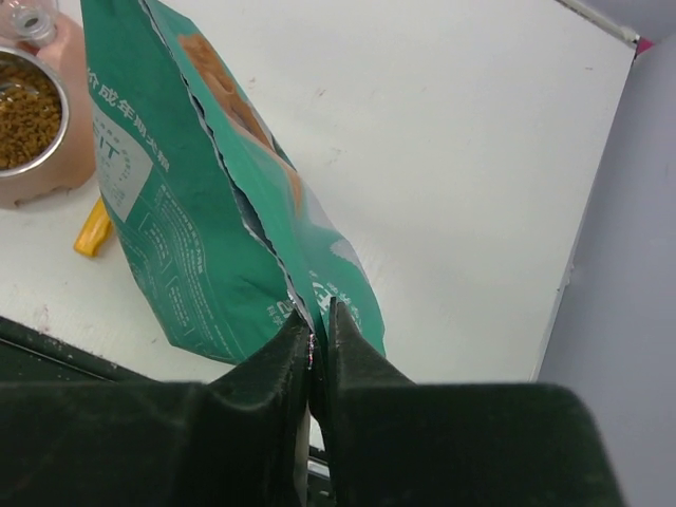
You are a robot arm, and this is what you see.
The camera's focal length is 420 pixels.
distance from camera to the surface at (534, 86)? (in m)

I'd say 0.584 m.

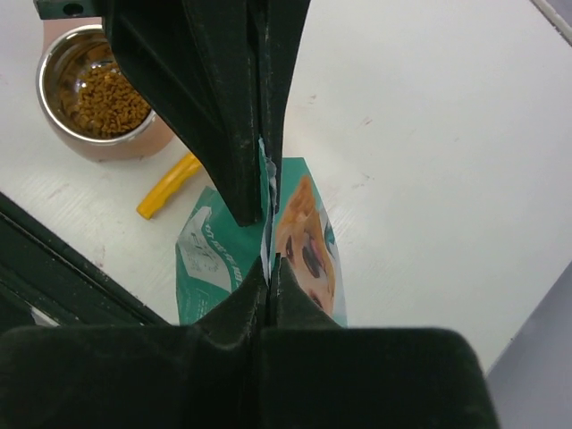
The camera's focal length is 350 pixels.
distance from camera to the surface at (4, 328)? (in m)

I'd say 0.427 m.

